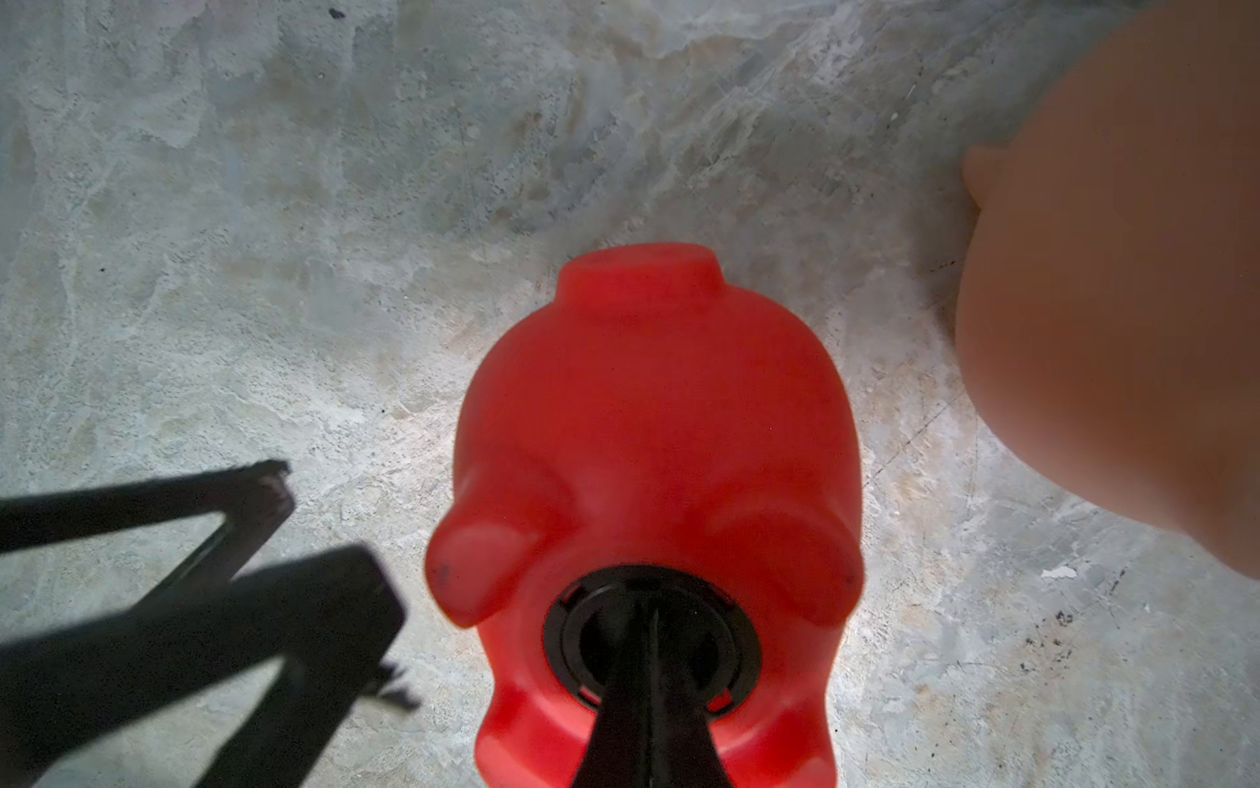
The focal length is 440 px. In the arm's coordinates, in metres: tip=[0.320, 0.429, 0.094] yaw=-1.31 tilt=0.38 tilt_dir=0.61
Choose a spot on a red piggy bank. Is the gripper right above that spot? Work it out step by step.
Red piggy bank: pixel (658, 438)
Going straight down, the gripper lands at: (672, 497)
Gap right in the picture: about 0.003 m
Gap up in the picture: about 0.044 m
Picture right, in the arm's axes = (cos(yaw), sin(yaw)) = (cos(-1.31), sin(-1.31)) = (0.258, -0.966)
Picture up, in the arm's axes = (-sin(yaw), cos(yaw)) = (0.966, 0.258)
Move = gap right * picture right + gap up * picture up = 0.003 * (0.258, -0.966) + 0.044 * (0.966, 0.258) = (0.043, 0.008) m
New position = tip + move = (0.320, 0.429) + (0.043, 0.008) = (0.363, 0.437) m
Distance to move = sqrt(0.043^2 + 0.008^2) = 0.044 m
Lined up (within 0.02 m)? 0.044 >= 0.02, so no
